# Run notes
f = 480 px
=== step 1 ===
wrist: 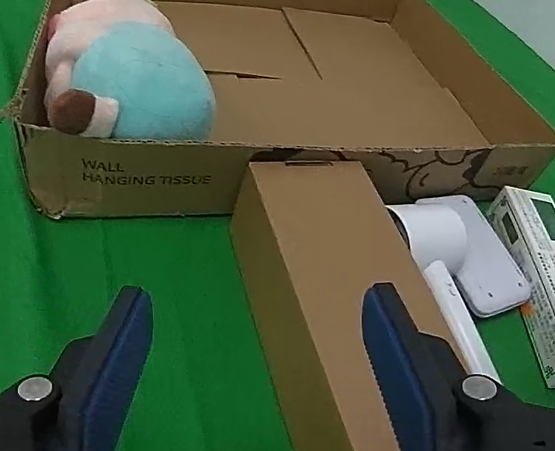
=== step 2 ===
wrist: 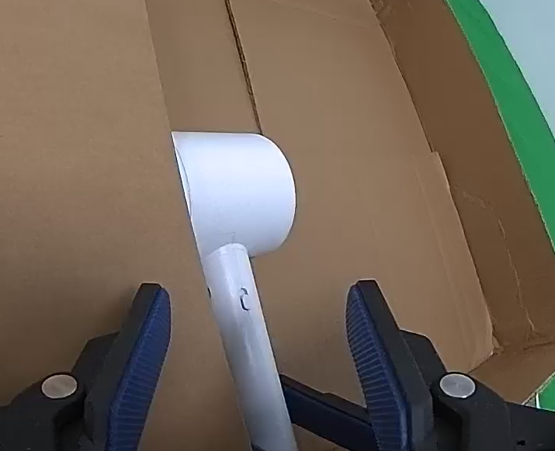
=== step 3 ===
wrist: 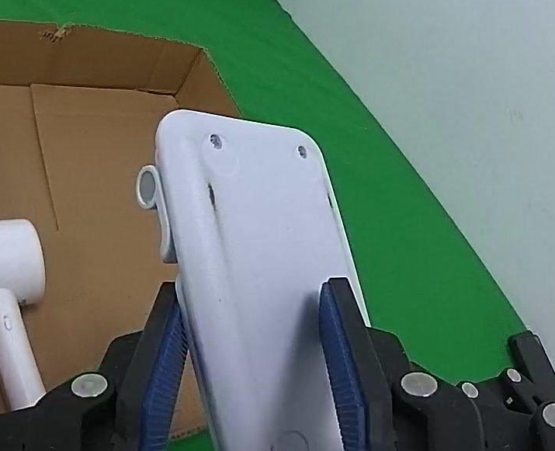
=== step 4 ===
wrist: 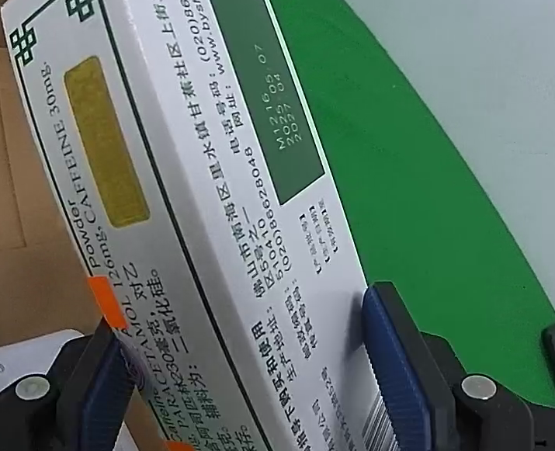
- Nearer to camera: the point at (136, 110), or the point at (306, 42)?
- the point at (136, 110)
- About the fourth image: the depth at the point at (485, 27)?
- ~0.610 m
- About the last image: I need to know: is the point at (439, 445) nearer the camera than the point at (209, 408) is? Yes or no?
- yes
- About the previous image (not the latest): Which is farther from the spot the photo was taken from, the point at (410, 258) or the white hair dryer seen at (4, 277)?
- the point at (410, 258)
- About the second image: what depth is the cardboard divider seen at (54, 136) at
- ~0.132 m
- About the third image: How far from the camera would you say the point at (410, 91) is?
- ~0.808 m
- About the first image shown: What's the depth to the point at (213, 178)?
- ~0.293 m
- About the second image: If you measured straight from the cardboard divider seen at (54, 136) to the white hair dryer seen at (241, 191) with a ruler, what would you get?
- ~0.075 m
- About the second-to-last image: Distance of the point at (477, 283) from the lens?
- ~0.677 m
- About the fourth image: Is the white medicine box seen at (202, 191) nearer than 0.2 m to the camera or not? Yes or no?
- yes
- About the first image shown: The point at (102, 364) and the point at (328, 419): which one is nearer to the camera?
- the point at (102, 364)
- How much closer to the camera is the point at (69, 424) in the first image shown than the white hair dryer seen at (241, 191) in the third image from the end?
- 0.112 m
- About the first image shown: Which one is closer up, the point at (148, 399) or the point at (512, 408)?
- the point at (512, 408)
